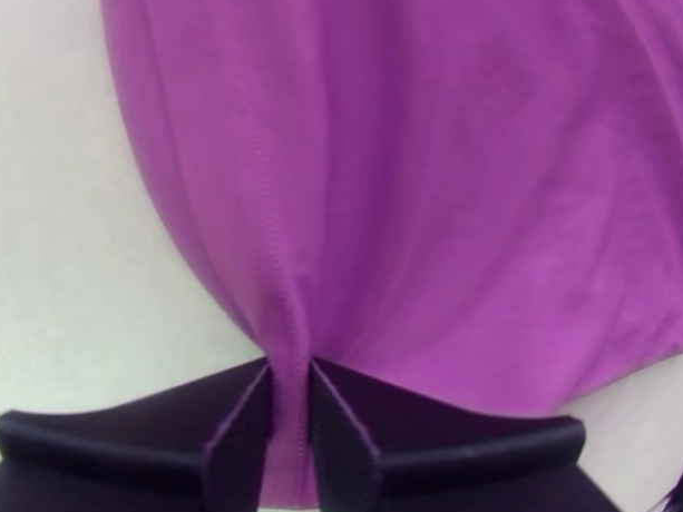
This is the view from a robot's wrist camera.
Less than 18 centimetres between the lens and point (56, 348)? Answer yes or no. Yes
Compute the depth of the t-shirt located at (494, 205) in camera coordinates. 11.4 centimetres
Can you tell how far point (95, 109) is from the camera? 8.9 centimetres
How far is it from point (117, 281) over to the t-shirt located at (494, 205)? 11.8 centimetres
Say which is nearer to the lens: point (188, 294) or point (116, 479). Point (116, 479)
